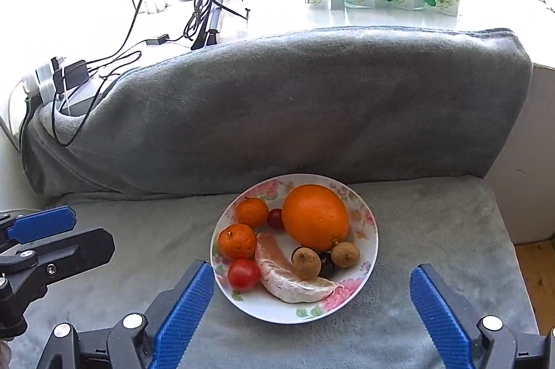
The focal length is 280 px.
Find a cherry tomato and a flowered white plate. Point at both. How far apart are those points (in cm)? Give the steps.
Cherry tomato: at (244, 274), depth ≈ 24.7 cm
Flowered white plate: at (263, 311), depth ≈ 23.8 cm
Difference in the image plane ≈ 3.8 cm
Depth difference = 24.7 − 23.8 = 0.9 cm
Distance = √(difference in the image plane² + depth difference²) = √(3.8² + 0.9²) = 3.9 cm
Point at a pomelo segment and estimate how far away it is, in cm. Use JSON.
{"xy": [290, 282], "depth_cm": 24.3}
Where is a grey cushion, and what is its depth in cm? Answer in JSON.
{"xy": [286, 110], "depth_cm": 27.5}
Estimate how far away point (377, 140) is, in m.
0.302
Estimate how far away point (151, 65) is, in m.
0.245
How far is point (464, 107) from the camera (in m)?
0.252
